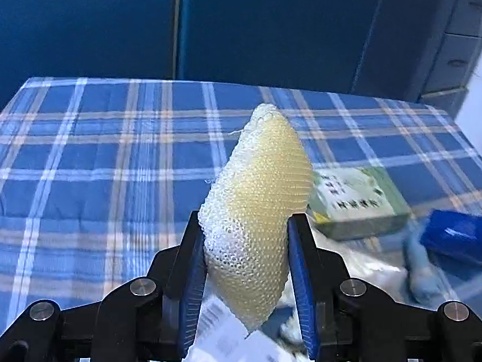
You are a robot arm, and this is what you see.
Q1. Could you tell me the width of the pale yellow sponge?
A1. 0.028 m

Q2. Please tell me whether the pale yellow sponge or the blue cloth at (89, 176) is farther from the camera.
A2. the blue cloth

